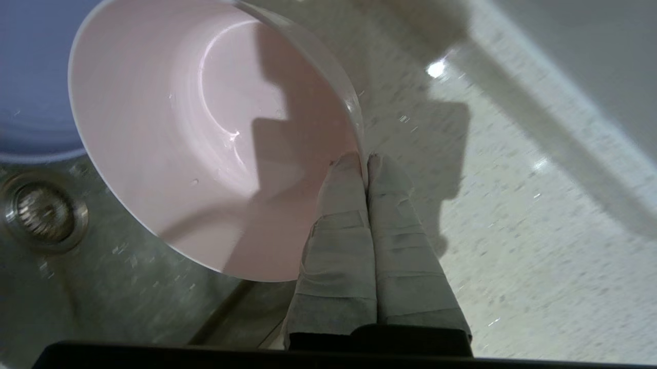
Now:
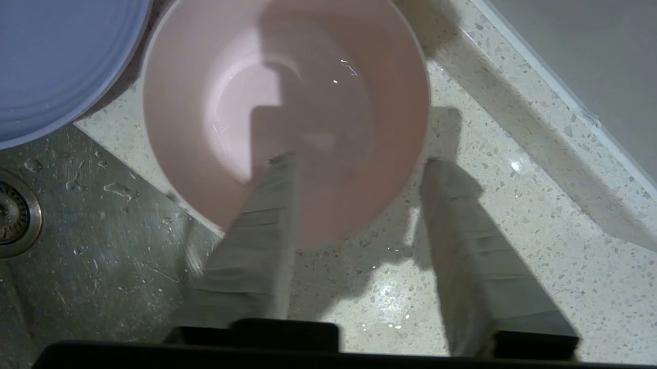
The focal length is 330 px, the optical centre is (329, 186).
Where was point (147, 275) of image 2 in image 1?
[181, 272]
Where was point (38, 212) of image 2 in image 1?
[84, 212]
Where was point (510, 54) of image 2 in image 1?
[528, 62]
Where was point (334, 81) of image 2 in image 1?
moved
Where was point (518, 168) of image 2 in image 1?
[539, 168]
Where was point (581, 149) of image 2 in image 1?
[599, 150]
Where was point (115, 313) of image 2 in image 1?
[152, 307]
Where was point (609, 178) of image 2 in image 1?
[628, 178]
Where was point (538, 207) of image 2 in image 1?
[559, 206]
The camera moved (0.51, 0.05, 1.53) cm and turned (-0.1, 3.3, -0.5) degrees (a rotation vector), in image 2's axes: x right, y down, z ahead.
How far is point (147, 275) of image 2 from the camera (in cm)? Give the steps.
Same point in image 1: (181, 272)
Lens distortion: small
Without the rotation = (181, 272) rotated by (0.1, -3.3, 0.5) degrees = (157, 272)
Disparity in x = 157 - 147 = 10 px
Pixels from centre = 157 - 329 = -172 px
Depth = (focal length * move right - pixels from centre * move ahead) / disparity = (330 * 0.51 - (-172) * 1.53) / 10 = (168.3 - (-263.16)) / 10 = 431.46 / 10 = 43.1 cm
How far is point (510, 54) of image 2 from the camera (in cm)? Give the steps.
Same point in image 1: (528, 62)
Lens distortion: small
Without the rotation = (528, 62) rotated by (0.1, -3.3, 0.5) degrees = (504, 67)
Disparity in y = 67 - 54 = 13 px
Pixels from centre = 67 - 186 = -119 px
Depth = (focal length * move down - pixels from centre * move ahead) / disparity = (330 * 0.05 - (-119) * 1.53) / 13 = (16.5 - (-182.07)) / 13 = 198.57 / 13 = 15.3 cm
